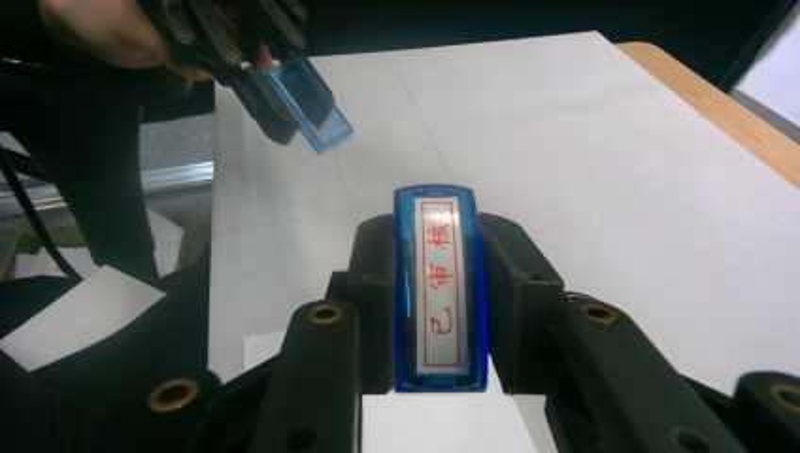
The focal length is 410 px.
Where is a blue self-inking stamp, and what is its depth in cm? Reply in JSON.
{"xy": [440, 284], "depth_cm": 8.5}
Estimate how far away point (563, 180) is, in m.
0.361
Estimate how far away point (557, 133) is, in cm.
40.5
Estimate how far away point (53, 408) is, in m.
0.214
